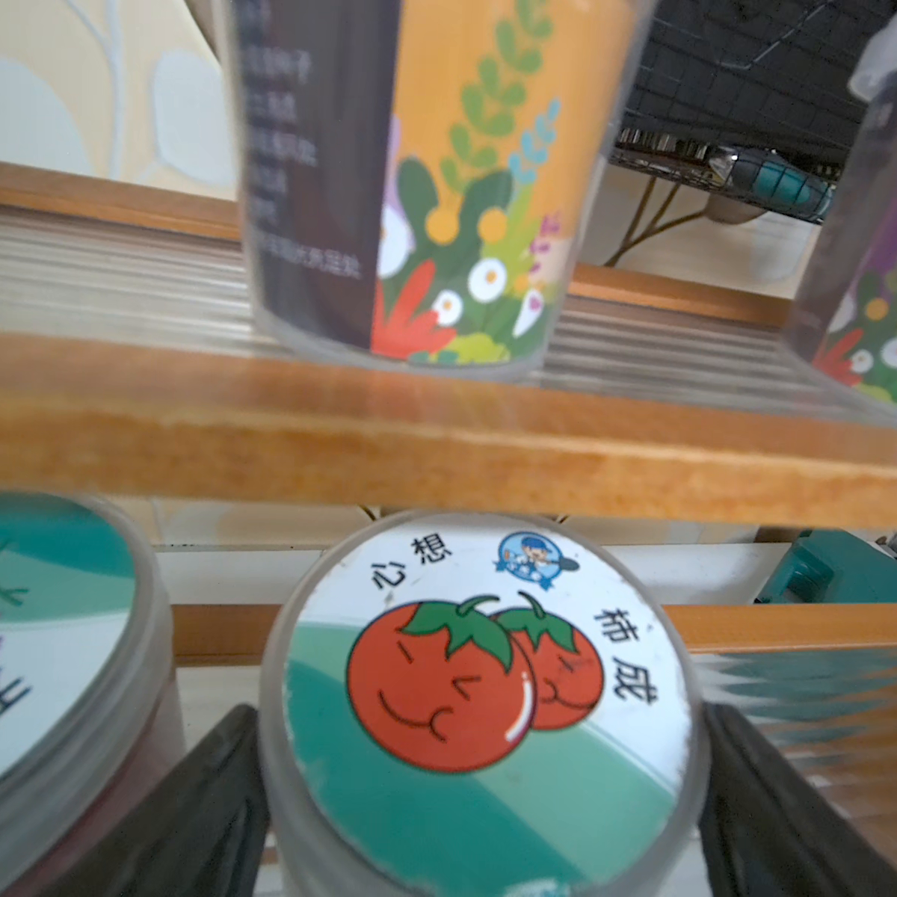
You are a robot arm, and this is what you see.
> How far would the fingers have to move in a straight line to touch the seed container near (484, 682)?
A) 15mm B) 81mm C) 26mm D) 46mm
A
